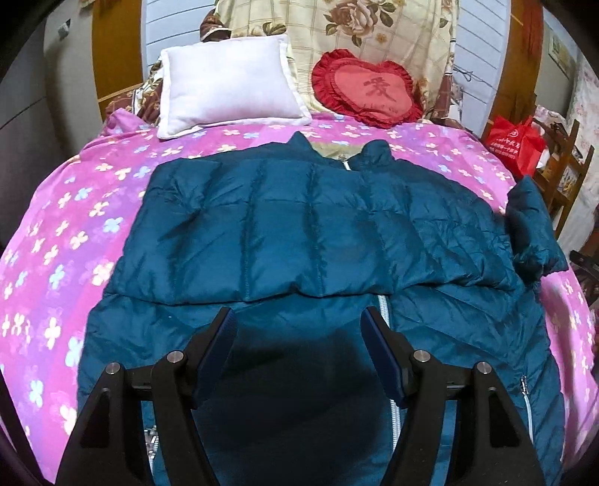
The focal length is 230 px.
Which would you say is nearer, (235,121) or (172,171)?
(172,171)

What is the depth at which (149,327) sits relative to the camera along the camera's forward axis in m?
0.152

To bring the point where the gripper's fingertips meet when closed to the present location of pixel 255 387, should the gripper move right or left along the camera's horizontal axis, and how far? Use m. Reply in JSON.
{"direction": "left", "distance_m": 0.029}

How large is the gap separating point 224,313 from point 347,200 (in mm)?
188

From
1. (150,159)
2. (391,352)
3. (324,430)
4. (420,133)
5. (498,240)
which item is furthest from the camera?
(420,133)

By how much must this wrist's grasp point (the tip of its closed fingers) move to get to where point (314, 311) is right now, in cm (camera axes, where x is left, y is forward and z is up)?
(-1.2, 4.7, -1.3)

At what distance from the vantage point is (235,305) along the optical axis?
0.579 ft

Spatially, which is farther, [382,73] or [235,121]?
[382,73]

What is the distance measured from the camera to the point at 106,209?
0.274 metres

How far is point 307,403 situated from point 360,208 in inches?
7.73

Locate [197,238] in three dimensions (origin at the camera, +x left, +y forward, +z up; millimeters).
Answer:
(92, 194, 11)

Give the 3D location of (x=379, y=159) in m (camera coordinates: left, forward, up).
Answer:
(-0.130, 0.341, 0.149)

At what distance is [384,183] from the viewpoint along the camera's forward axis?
0.278 m

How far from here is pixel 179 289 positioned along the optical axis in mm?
167

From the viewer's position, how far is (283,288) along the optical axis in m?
0.173

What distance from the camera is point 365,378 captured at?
0.471 feet

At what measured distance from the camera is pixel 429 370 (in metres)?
0.064

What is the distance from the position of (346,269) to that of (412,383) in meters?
0.123

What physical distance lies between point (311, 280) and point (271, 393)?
9.0cm

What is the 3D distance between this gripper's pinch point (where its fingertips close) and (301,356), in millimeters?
46

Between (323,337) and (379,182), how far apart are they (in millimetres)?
210

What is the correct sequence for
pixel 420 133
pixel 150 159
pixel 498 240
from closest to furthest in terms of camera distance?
pixel 498 240 → pixel 150 159 → pixel 420 133

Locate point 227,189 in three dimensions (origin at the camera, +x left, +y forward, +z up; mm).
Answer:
(81, 243, 69)

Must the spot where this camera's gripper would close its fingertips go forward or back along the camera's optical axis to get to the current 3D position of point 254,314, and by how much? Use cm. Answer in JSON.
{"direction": "forward", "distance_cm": 4.1}

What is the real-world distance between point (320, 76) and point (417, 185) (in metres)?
0.654

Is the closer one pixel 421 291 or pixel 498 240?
pixel 421 291

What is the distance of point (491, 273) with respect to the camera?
0.634 feet
